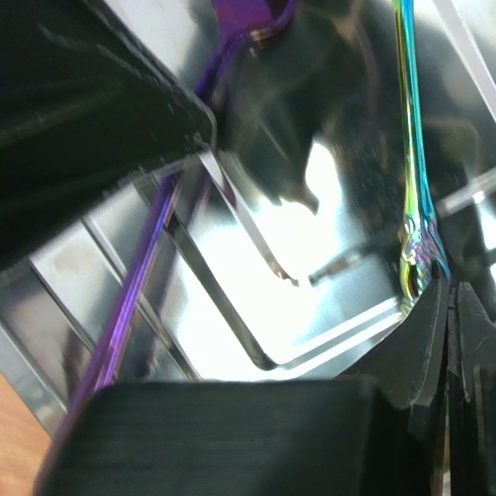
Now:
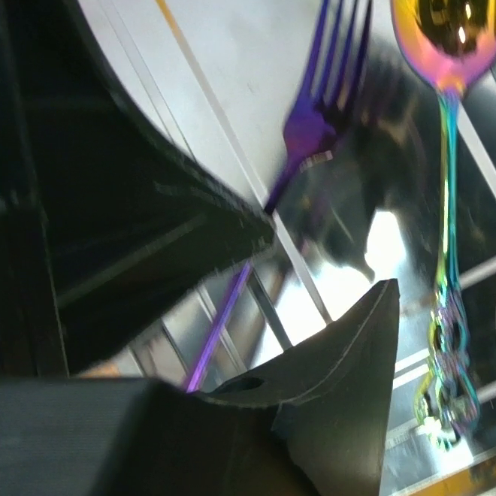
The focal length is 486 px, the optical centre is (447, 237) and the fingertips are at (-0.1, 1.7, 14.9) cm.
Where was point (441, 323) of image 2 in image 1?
[415, 263]
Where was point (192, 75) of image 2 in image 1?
out of view
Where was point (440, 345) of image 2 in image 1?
[417, 290]
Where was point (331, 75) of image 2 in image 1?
out of view
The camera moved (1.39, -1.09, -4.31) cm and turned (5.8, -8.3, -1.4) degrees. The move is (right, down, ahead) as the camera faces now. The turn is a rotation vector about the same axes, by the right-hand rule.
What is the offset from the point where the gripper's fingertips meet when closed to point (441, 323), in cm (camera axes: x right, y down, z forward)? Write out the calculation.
Same point in image 1: (415, 263)
Lens distortion: small
Corrected for the turn = (415, 263) rotated by (-5.8, 8.3, 1.4) degrees = (484, 313)
Disparity in x = 484 - 441 = 43 px
Pixels from centre = 484 - 447 = 37 px
Depth = (focal length × move right - pixels from centre × move ahead) / disparity = (486 × 1.39 - 37 × (-4.31)) / 43 = (675.54 - (-159.47)) / 43 = 835.01 / 43 = 19.4 cm
Right of the camera = (x - centre x) × depth / focal length = (441 - 447) × 19.4 / 486 = -0.2 cm
Down from the camera = (y - centre y) × depth / focal length = (323 - 237) × 19.4 / 486 = 3.4 cm
Offset = (right, down, depth) - fingertips = (-0.2, 3.4, 19.4) - (-0.1, 1.7, 14.9) = (-0.1, 1.7, 4.5) cm
Between the fingers? no
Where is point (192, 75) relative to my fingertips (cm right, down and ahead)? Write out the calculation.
Same point in image 1: out of view, so can't triangulate
Depth ≈ 19.9 cm
Right of the camera ≈ -10.6 cm
Down from the camera ≈ -6.7 cm
Offset = (right, down, depth) - fingertips = (-10.6, -6.7, 19.9) - (-0.1, 1.7, 14.9) = (-10.5, -8.4, 5.0) cm
Between the fingers? no
